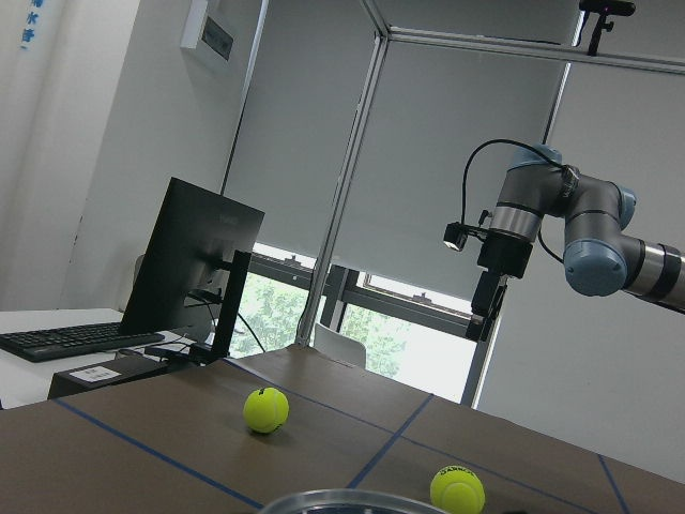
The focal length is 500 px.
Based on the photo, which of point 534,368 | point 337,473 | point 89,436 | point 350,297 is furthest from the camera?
point 350,297

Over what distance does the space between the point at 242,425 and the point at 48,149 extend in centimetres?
190.5

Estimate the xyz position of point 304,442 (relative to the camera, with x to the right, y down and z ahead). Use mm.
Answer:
(-58, 280, 759)

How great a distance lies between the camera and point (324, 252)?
1.383m

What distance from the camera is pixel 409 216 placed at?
8.756 feet

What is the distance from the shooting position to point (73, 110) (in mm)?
2109

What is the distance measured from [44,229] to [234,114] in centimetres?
126.9

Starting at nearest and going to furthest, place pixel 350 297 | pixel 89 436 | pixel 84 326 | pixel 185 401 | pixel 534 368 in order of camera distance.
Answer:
pixel 89 436
pixel 185 401
pixel 84 326
pixel 534 368
pixel 350 297

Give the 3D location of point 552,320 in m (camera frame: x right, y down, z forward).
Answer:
(0.956, 0.280, 2.260)

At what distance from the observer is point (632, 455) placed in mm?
2105

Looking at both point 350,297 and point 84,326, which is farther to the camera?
point 350,297

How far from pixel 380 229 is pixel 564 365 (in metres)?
1.127

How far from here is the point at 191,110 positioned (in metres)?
2.557

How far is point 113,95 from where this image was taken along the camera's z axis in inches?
81.28

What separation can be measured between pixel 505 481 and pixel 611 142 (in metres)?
1.935

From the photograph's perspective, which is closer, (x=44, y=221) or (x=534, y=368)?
(x=44, y=221)

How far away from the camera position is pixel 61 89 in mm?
2118

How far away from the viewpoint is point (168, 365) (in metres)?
1.119

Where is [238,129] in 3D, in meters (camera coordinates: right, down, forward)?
(-0.632, -0.788, 3.009)

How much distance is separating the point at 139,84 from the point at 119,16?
272 millimetres

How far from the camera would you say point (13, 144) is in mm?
2099

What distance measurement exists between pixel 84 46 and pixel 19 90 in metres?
0.325
